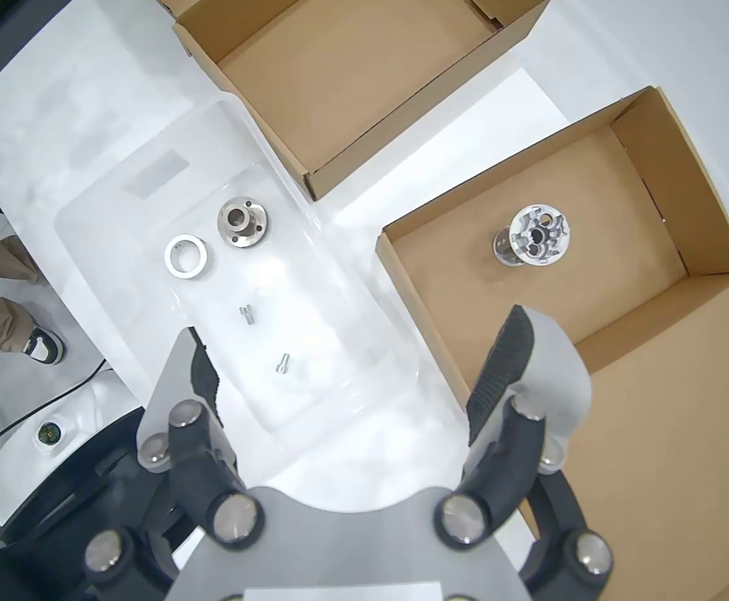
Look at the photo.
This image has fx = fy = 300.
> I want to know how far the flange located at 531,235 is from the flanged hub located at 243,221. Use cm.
29.2 cm
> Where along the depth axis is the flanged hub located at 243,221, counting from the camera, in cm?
32.3 cm
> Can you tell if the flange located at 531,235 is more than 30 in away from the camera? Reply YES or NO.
NO
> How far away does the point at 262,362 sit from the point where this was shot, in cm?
34.5 cm
